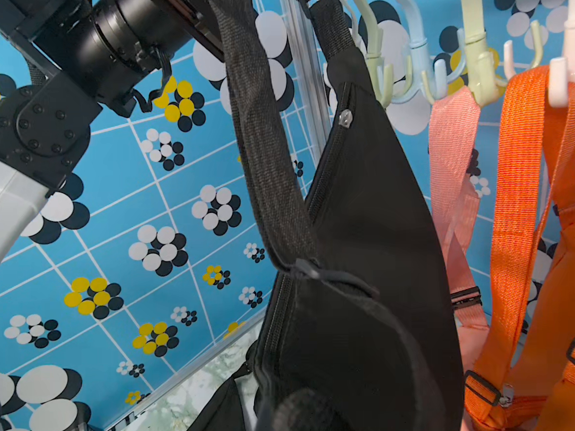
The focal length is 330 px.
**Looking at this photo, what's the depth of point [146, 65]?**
about 10.3 inches

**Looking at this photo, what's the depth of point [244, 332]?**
about 28.7 inches

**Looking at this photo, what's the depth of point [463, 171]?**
about 11.4 inches

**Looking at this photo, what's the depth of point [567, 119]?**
about 9.2 inches

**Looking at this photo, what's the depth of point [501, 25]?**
about 17.0 inches

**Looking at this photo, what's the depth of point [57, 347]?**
about 23.5 inches

